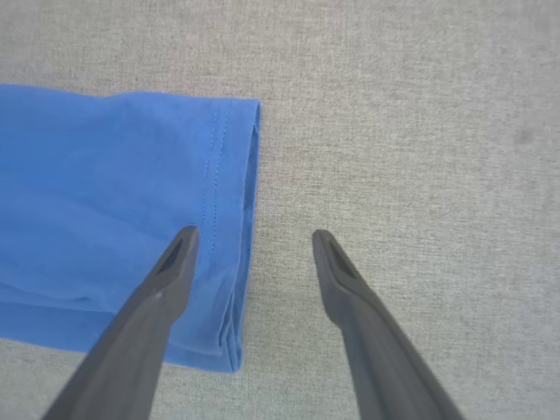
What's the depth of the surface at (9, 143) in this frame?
Estimated at 12.3 centimetres.
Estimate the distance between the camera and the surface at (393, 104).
Looks like 14.2 centimetres.
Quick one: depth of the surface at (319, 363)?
It's about 14.3 centimetres away.
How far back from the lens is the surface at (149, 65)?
It's roughly 13.7 centimetres from the lens.
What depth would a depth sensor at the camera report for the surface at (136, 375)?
Somewhere near 6.1 centimetres.
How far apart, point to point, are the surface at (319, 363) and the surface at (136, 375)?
Just about 10.4 centimetres.
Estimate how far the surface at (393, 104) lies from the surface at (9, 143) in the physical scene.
Straight line: 18.9 centimetres.
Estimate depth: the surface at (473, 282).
I'd estimate 14.4 centimetres.
